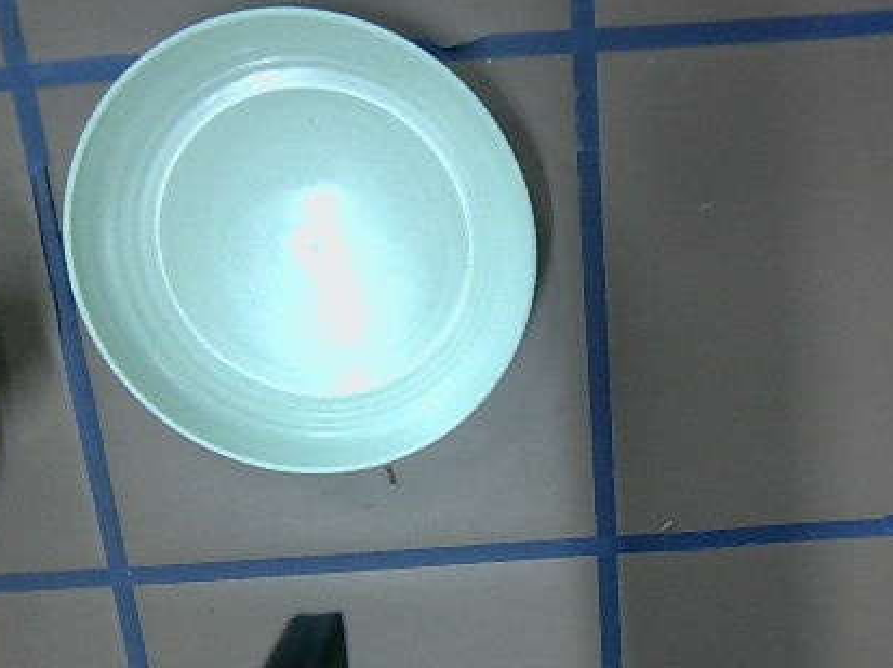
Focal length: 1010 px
For a straight-on approach to the plate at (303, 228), shift the end effector 13.8 centimeters to the left and 4.8 centimeters up.
